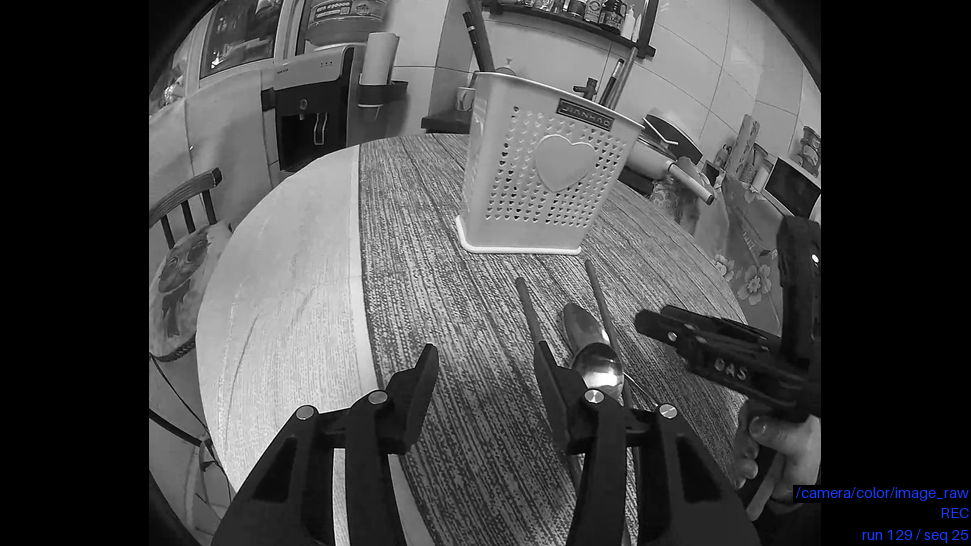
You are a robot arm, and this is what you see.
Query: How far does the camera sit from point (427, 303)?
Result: 18.4 cm, roughly.
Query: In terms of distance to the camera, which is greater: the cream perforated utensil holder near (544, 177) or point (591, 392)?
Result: The cream perforated utensil holder near (544, 177) is the farther one.
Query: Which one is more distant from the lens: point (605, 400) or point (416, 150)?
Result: Point (416, 150) is deeper.
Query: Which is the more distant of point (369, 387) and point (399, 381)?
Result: Point (369, 387) is further.
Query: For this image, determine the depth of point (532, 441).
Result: Roughly 12.6 cm.
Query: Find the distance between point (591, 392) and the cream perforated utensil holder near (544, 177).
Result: ~16.5 cm
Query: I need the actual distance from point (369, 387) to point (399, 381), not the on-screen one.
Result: ~6.2 cm
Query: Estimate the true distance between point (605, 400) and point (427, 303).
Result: It's about 14.1 cm.
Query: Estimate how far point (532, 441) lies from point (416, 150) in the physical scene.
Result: Roughly 46.5 cm in a straight line.
